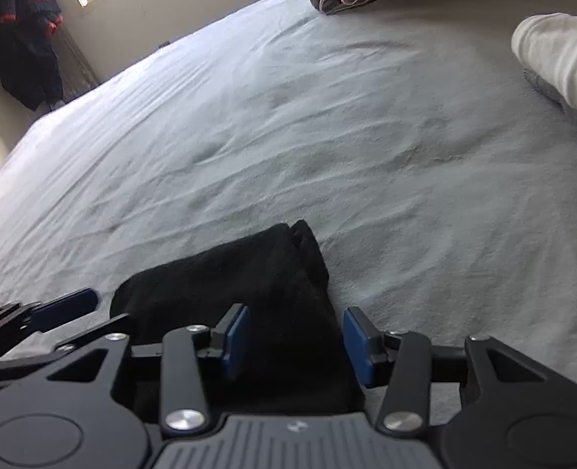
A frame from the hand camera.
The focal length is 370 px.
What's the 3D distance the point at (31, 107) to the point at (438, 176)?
That's roughly 260 cm.
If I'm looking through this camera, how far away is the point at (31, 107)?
It's roughly 193 cm from the lens.
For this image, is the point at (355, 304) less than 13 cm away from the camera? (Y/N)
N
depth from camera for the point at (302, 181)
The depth is 32 cm.
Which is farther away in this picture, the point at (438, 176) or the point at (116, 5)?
It's the point at (116, 5).
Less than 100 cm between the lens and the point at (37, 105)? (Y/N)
N
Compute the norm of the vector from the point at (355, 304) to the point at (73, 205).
About 51 cm, straight-line.
